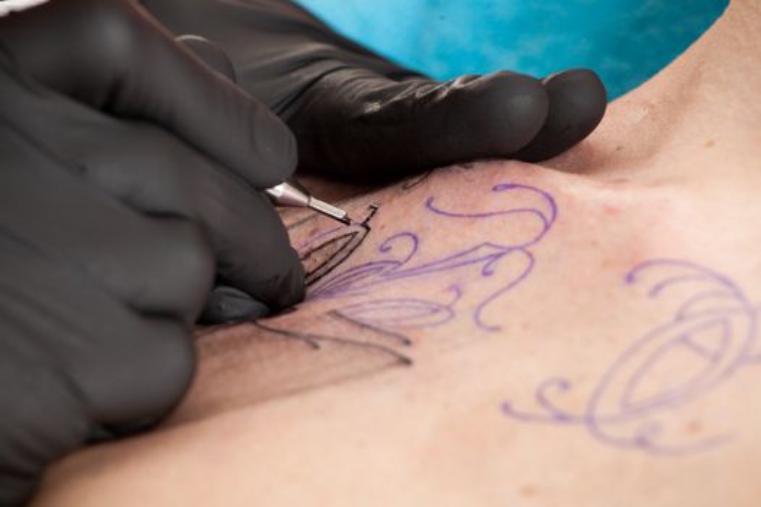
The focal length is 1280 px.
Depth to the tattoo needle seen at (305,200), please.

288mm

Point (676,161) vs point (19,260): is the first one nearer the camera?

no

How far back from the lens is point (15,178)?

228mm

